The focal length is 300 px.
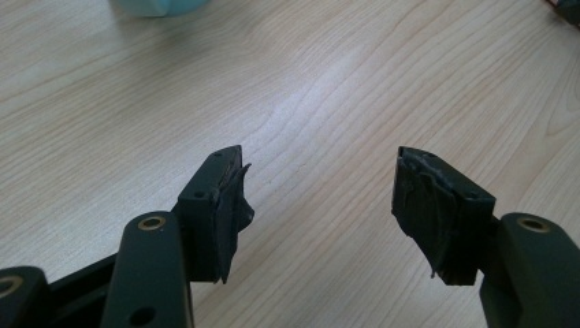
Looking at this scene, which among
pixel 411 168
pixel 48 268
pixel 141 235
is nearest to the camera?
pixel 141 235

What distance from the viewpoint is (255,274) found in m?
0.144

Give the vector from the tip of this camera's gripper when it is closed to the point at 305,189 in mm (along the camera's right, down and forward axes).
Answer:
(-2, 12, 48)

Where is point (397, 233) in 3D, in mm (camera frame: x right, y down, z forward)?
(59, 38, 162)

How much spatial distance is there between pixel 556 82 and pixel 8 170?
13.42 inches

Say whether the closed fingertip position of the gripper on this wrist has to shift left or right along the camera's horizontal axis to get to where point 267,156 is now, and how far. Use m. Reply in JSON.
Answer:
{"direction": "left", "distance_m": 0.022}

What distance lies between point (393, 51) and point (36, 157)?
0.211m

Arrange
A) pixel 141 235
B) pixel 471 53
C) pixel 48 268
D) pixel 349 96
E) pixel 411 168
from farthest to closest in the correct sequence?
pixel 471 53, pixel 349 96, pixel 48 268, pixel 411 168, pixel 141 235

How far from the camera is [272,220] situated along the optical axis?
0.499ft

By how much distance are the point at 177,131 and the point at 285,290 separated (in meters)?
0.098

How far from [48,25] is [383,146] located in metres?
0.199

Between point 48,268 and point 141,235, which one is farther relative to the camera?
point 48,268

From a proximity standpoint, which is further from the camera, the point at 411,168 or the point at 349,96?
the point at 349,96

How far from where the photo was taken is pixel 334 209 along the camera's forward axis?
0.160 meters

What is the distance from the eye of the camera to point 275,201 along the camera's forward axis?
15.5 cm

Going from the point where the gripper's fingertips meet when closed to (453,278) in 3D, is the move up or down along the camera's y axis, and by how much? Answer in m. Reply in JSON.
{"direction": "down", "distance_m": 0.029}

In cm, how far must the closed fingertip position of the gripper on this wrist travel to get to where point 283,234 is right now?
5.4

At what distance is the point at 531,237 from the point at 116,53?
0.194 meters

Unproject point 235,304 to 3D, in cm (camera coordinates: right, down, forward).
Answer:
(-2.5, 6.5, 13.8)

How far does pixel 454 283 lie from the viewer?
0.079 m

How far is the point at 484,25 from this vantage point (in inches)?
8.64

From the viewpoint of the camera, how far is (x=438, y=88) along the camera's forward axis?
195 mm

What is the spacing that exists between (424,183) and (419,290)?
0.096m

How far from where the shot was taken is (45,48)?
157mm

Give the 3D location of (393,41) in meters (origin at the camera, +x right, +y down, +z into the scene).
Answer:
(0.070, -0.083, 0.200)

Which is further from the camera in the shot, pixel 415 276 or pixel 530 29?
pixel 530 29

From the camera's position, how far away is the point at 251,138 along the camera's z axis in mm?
163
